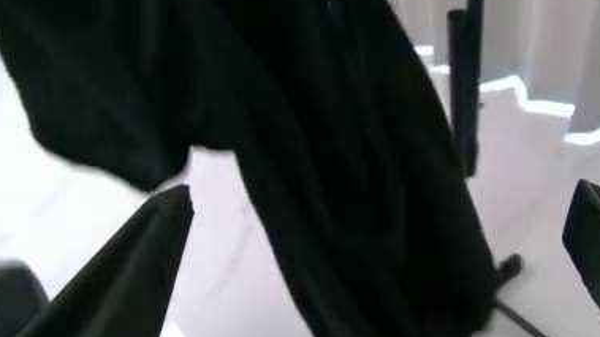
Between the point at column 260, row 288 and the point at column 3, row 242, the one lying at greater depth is the point at column 3, row 242.
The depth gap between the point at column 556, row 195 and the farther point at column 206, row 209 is 27 centimeters.
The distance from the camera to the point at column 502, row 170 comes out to 137 centimeters.
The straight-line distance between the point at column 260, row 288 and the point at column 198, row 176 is 51 centimeters.
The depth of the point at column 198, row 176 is 166 centimeters.
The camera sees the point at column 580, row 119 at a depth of 137 centimeters.
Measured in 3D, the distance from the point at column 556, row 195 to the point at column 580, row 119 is 25 centimeters.
